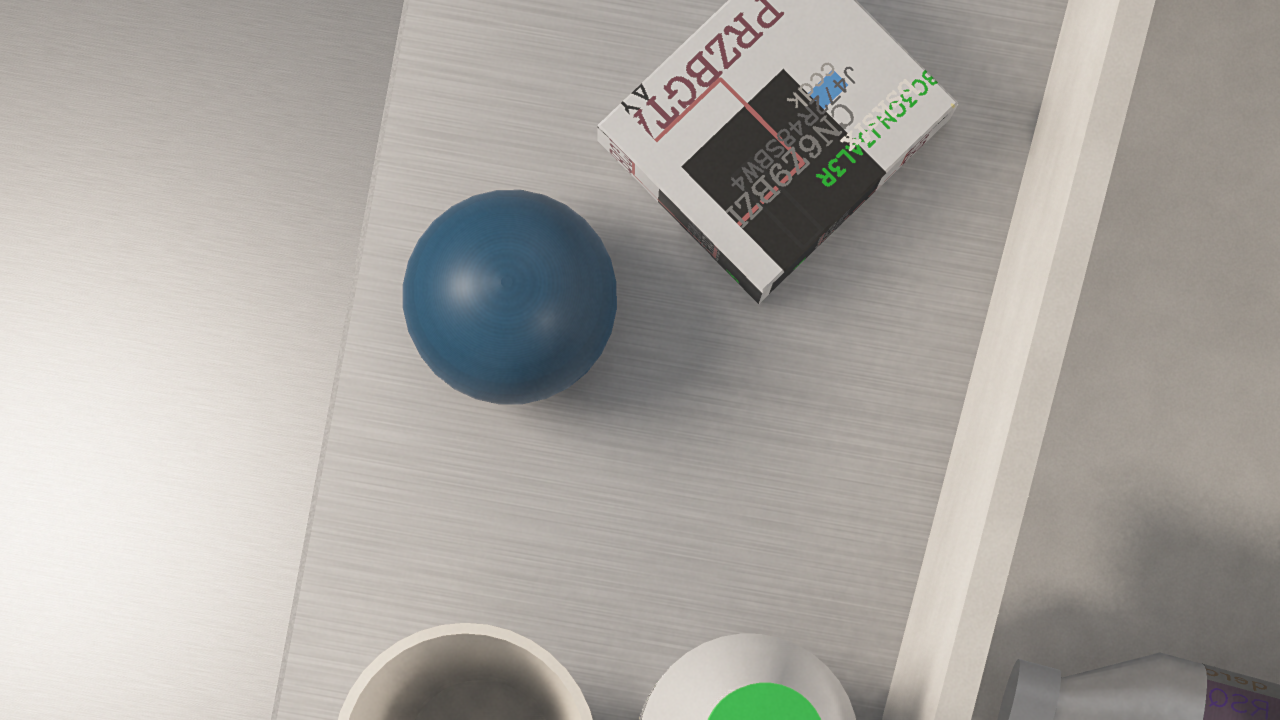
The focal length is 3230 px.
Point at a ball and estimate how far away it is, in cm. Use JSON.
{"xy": [510, 296], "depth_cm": 97.0}
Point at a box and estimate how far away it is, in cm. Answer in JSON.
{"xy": [775, 129], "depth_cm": 101.5}
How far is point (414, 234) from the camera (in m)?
1.039
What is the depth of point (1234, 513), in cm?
102.7
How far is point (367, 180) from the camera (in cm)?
174.6
